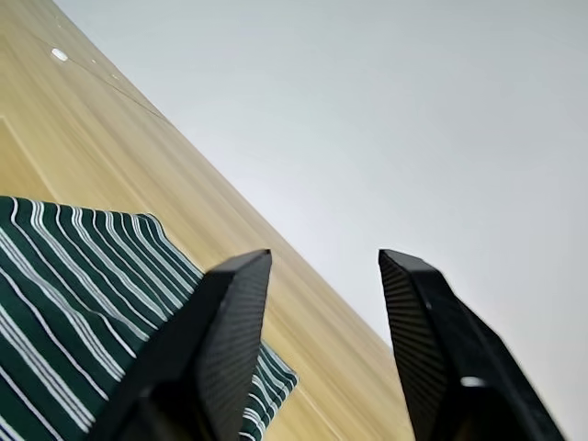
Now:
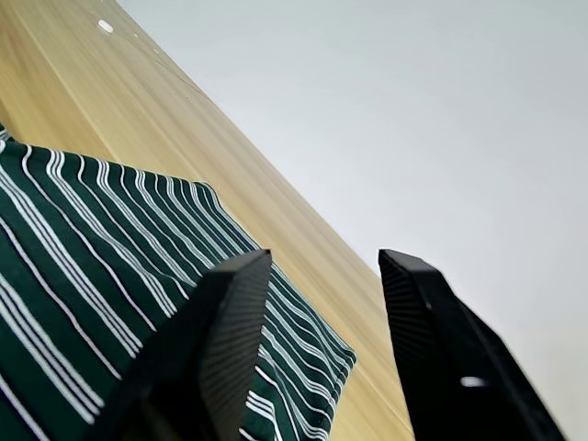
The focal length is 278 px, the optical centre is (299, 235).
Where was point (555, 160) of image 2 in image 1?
[485, 190]
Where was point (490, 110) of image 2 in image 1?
[427, 146]
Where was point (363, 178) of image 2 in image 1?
[319, 206]
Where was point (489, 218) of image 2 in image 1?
[432, 242]
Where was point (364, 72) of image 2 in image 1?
[316, 110]
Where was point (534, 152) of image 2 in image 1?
[467, 184]
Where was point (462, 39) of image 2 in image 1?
[400, 84]
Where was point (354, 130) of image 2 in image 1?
[309, 162]
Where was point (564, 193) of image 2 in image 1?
[495, 219]
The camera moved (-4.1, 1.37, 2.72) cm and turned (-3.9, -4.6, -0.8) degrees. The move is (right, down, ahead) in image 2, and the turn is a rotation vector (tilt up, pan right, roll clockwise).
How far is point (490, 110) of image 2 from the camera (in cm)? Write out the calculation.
Same point in image 1: (427, 146)
Lens distortion: small
Without the rotation = (427, 146) rotated by (3.9, 4.6, 0.8) degrees = (460, 122)
Parallax in x = 460 - 490 = -30 px
Pixels from centre = 460 - 299 = 161 px
Depth = (focal length * move right - pixels from centre * move ahead) / parallax = (278 * (-4.1) - 161 * 2.72) / (-30) = (-1139.8 - 437.92) / (-30) = -1577.72 / (-30) = 52.6 cm
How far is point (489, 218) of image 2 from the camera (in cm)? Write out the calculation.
Same point in image 1: (432, 242)
Lens distortion: small
Without the rotation = (432, 242) rotated by (3.9, 4.6, 0.8) degrees = (461, 225)
Parallax in x = 461 - 489 = -28 px
Pixels from centre = 461 - 299 = 162 px
Depth = (focal length * move right - pixels from centre * move ahead) / parallax = (278 * (-4.1) - 162 * 2.72) / (-28) = (-1139.8 - 440.64) / (-28) = -1580.44 / (-28) = 56.4 cm
